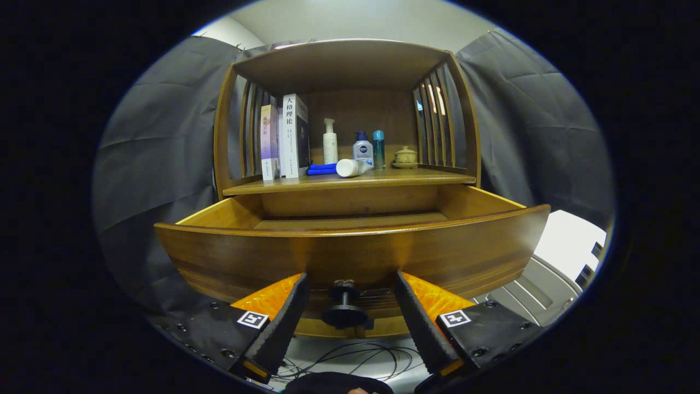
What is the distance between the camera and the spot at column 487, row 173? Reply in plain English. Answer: Relative to the camera, the spot at column 487, row 173 sits at a depth of 85 cm.
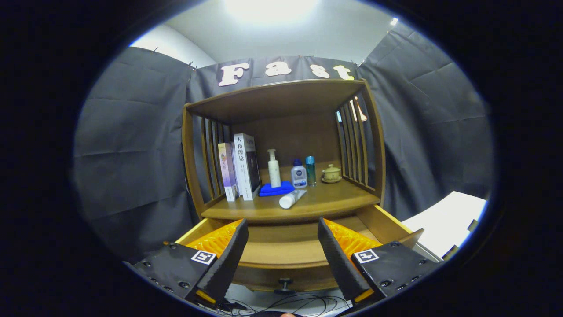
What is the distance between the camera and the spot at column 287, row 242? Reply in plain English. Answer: Relative to the camera, the spot at column 287, row 242 sits at a depth of 36 cm.
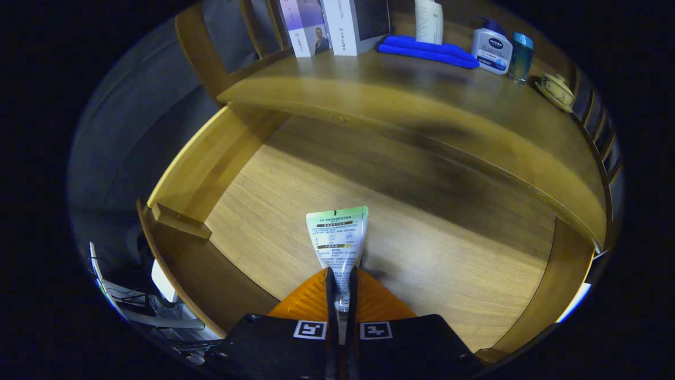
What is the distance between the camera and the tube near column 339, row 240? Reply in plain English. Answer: Relative to the camera, the tube near column 339, row 240 sits at a depth of 14 cm.
